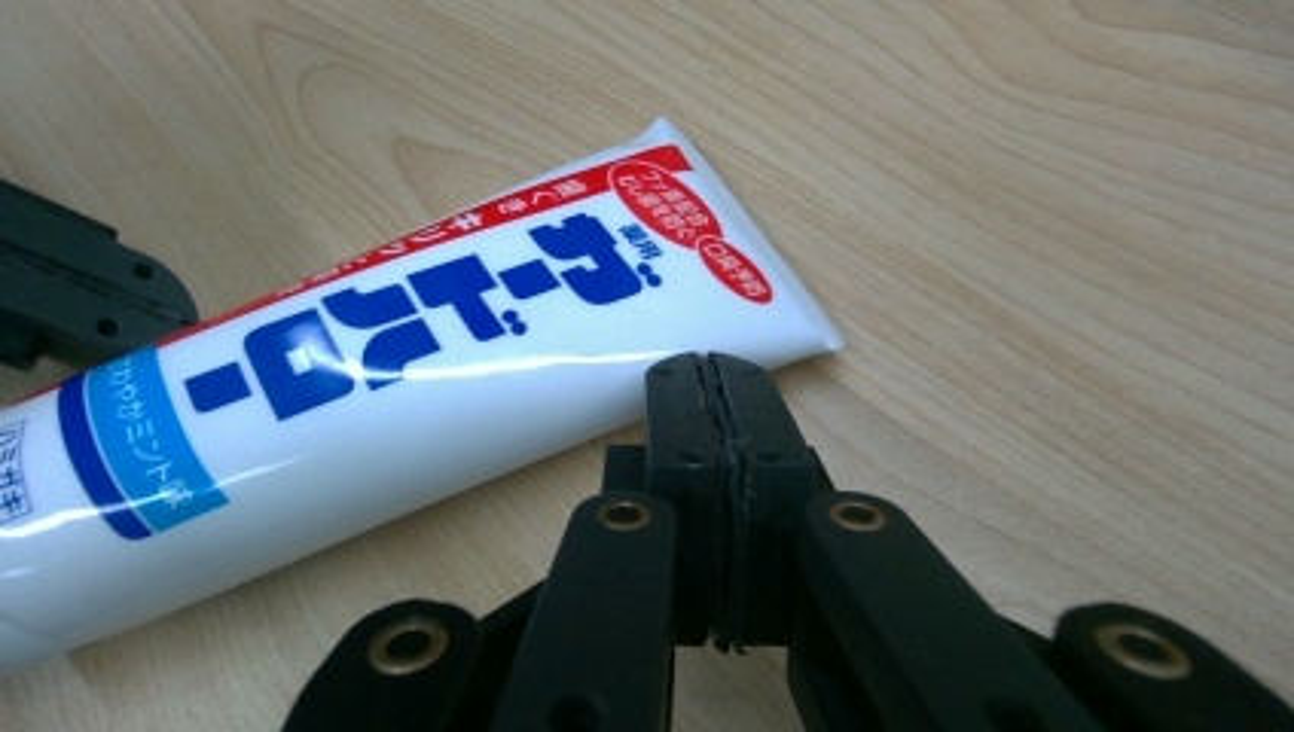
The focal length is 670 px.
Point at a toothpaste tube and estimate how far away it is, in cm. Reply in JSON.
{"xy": [450, 358], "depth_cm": 10.1}
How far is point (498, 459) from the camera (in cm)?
10.4
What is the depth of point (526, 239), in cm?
11.2
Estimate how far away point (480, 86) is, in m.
0.163
